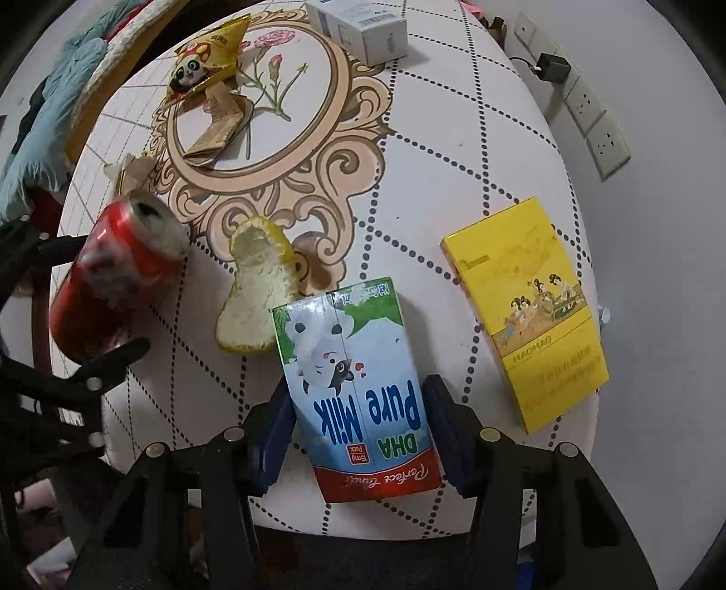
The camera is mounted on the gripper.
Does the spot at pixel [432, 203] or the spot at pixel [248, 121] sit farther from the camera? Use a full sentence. Of the spot at pixel [432, 203] and the spot at pixel [248, 121], the one with the larger depth is the spot at pixel [248, 121].
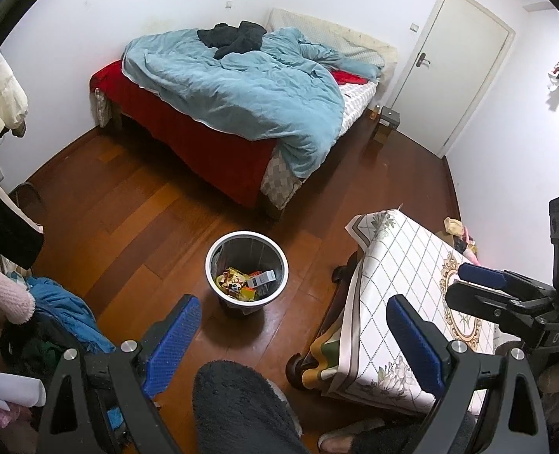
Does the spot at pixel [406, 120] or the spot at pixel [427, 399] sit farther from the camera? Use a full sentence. Of the spot at pixel [406, 120] and the spot at pixel [427, 399], the one with the larger depth is the spot at pixel [406, 120].
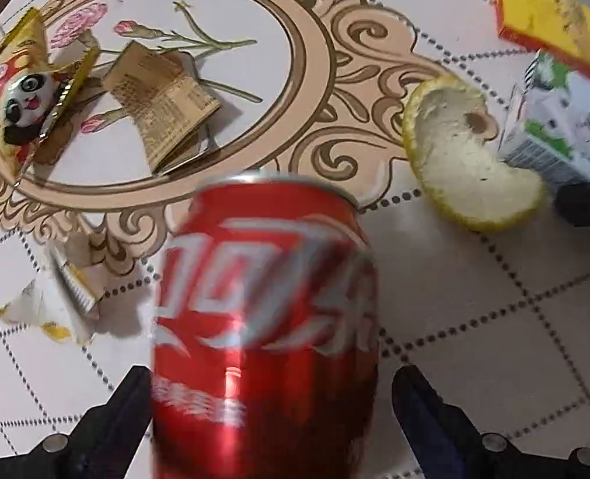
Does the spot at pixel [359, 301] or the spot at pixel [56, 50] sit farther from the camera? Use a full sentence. Of the spot at pixel [359, 301] and the spot at pixel [56, 50], the one with the larger depth is the spot at pixel [56, 50].
